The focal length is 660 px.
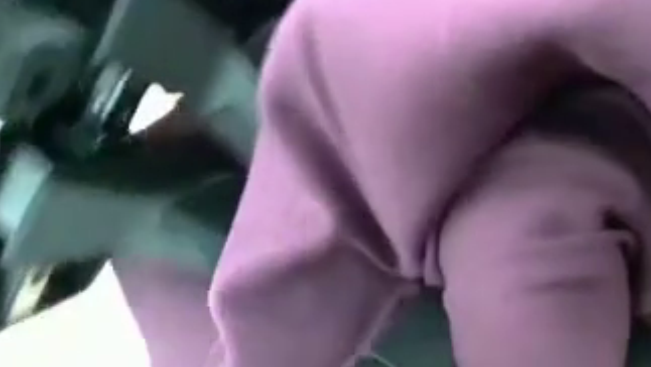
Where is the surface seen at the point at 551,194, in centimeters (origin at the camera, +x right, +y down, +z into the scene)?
(3.0, 0.2, 8.3)

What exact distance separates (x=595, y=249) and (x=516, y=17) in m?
0.034

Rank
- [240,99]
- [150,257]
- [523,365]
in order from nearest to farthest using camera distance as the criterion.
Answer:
[523,365]
[240,99]
[150,257]

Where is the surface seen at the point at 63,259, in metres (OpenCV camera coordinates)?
(-0.059, 0.018, 0.162)

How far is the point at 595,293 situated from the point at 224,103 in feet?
0.286

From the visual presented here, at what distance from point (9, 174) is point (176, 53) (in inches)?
1.96

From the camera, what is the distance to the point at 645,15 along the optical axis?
0.085 m

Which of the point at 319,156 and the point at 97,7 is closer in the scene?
the point at 319,156

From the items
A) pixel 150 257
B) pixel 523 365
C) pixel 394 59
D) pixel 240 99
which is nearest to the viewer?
pixel 523 365

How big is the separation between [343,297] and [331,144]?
0.027 meters

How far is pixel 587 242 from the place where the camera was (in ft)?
0.261

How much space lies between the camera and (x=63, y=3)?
14.3 centimetres

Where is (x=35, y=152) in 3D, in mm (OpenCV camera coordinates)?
(-62, -7, 155)

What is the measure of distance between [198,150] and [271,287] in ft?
0.203

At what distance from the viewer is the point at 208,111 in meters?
0.143

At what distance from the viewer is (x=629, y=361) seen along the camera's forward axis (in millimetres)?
68

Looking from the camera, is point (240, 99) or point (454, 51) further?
point (240, 99)

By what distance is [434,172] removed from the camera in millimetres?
98

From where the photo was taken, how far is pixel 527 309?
7.7cm

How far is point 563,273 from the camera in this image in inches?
3.08

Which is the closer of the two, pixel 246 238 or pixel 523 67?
pixel 523 67

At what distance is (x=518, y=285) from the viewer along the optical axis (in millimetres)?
79
